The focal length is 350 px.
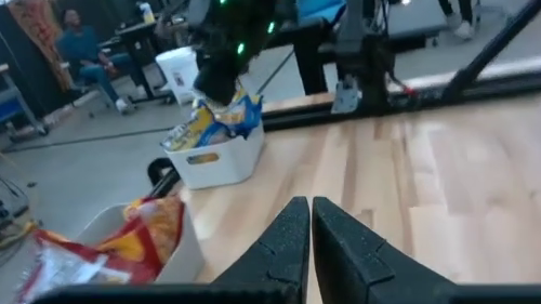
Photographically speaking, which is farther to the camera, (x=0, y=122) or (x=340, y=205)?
(x=0, y=122)

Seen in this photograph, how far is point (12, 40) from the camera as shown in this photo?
4.85m

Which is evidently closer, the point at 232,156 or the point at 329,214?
the point at 329,214

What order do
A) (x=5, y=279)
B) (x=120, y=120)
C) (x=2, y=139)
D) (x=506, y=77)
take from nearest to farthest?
(x=506, y=77)
(x=5, y=279)
(x=120, y=120)
(x=2, y=139)

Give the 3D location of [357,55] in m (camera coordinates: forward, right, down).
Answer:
(0.615, 0.154, -0.170)

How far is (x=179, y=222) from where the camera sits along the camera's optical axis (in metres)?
0.41

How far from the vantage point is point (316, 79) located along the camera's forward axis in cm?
109.0

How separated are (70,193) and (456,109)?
3.05 meters

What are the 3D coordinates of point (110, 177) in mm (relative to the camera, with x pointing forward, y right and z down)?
(2976, -1344, 219)

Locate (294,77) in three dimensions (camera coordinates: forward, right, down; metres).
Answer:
(3.867, 0.270, -0.824)

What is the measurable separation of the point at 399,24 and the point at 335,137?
0.56m

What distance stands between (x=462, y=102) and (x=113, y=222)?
60.4 centimetres

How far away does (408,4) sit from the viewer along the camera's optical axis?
1225 millimetres

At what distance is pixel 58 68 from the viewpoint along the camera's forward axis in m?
5.34

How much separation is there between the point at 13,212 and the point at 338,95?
3.08 m

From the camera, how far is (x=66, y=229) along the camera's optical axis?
2.40m

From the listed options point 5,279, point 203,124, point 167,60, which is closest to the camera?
point 203,124

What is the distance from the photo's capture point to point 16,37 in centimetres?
491.0

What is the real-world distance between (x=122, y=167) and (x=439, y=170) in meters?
3.03

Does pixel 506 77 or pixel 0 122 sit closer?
pixel 506 77

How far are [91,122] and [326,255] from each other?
207.04 inches

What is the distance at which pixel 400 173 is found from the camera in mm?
495

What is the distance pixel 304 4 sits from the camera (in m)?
1.08
